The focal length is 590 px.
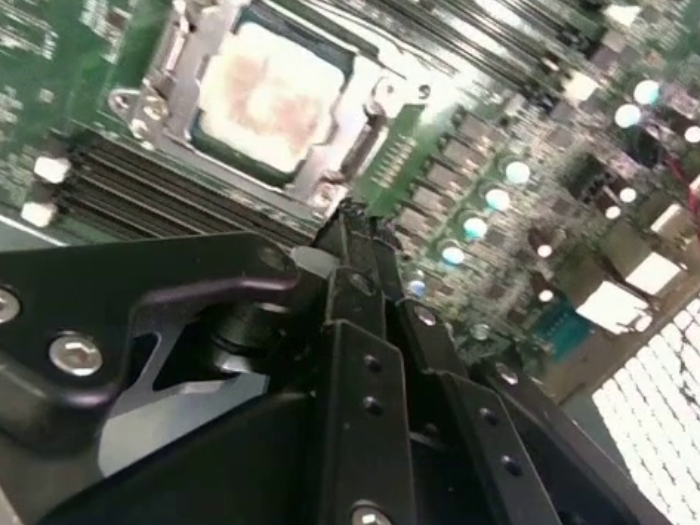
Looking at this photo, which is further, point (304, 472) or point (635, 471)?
point (635, 471)

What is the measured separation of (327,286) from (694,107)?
173 millimetres

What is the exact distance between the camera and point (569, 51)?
7.72 inches

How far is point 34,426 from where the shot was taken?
0.064m

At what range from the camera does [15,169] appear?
22.1 cm

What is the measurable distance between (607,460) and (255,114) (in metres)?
0.154

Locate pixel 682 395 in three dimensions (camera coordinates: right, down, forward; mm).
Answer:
(112, 45, 203)

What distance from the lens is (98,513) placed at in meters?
0.056

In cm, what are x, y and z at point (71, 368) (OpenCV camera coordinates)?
(-3.2, 1.2, 6.5)

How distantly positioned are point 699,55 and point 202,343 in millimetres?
198

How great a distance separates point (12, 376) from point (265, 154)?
16.0cm

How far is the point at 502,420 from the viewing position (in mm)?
95

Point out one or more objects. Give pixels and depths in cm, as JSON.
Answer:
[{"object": "cover", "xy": [191, 49], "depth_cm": 19.5}, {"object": "cpu", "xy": [273, 92], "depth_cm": 20.2}]

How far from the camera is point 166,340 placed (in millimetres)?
93

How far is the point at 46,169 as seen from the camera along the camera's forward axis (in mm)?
203

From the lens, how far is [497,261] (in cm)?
24.8

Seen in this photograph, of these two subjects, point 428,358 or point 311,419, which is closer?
point 311,419

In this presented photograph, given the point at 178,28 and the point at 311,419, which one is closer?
the point at 311,419
